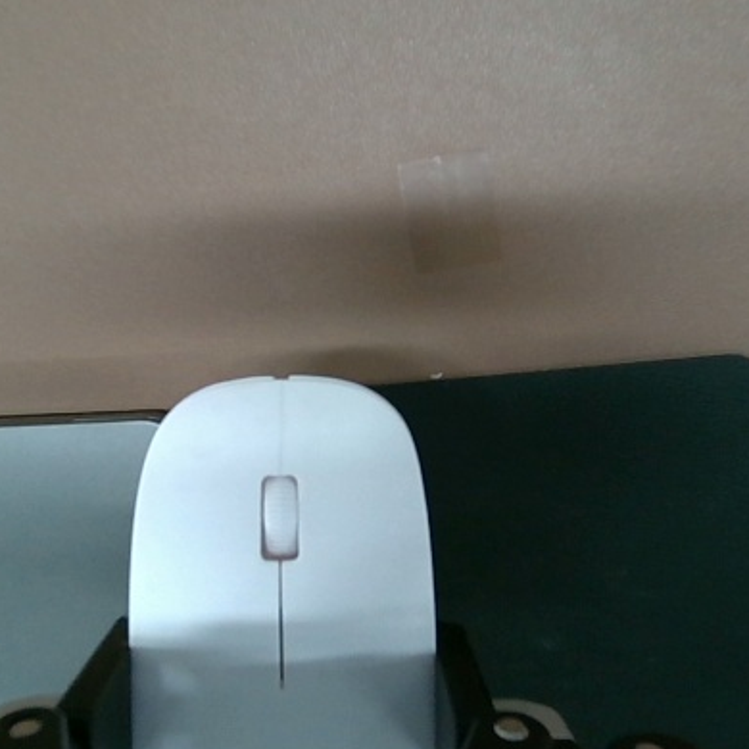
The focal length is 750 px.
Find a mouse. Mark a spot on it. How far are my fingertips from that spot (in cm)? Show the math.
Where the fingertips would meet: pixel (287, 656), depth ~ 16.4 cm
Mouse: pixel (283, 586), depth ~ 13.9 cm
Forward = object depth - fingertip depth = 13.9 - 16.4 = -2.5 cm
Right of the fingertips ~ 0.1 cm
Down from the fingertips ~ -2.3 cm
Total distance = sqrt(forward**2 + right**2 + down**2) = sqrt((-2.5)**2 + 0.1**2 + (-2.3)**2) = 3.4 cm
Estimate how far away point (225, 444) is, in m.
0.147
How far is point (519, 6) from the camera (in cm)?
18.7
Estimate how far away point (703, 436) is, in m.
0.210
